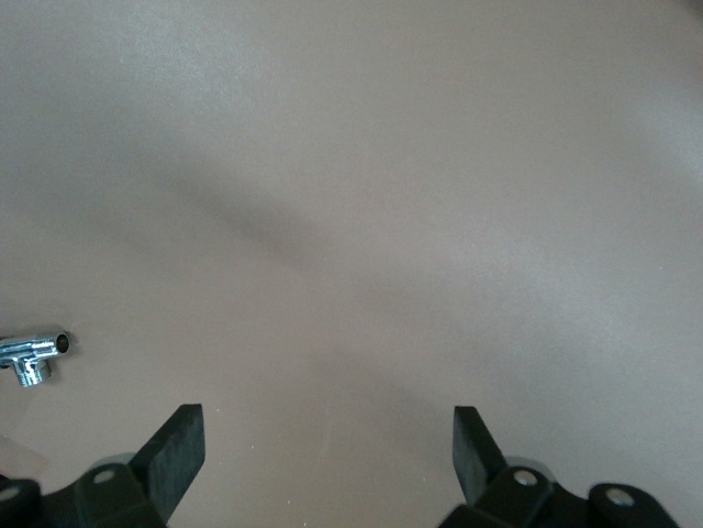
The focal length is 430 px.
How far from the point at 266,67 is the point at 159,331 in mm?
211

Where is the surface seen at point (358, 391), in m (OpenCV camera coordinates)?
(0.003, 0.098, 0.340)

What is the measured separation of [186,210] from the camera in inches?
12.25

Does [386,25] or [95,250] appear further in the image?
[95,250]

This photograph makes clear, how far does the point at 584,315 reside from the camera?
1.085 feet

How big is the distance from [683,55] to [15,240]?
499 mm

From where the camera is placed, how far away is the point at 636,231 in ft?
1.047

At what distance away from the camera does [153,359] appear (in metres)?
0.332

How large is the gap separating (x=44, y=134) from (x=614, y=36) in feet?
1.334

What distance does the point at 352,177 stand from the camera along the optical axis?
0.308m

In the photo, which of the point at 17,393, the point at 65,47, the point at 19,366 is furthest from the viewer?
the point at 17,393

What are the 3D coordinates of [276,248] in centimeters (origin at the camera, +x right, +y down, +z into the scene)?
(-5.9, -1.5, 31.7)

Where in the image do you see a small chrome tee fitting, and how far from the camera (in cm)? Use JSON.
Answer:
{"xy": [33, 353], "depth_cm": 31.1}

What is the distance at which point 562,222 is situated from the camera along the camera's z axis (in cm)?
31.7

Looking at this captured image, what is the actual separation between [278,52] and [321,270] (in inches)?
6.11

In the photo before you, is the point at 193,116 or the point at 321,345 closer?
the point at 193,116

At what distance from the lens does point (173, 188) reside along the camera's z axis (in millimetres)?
308

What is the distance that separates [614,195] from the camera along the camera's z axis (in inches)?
12.35
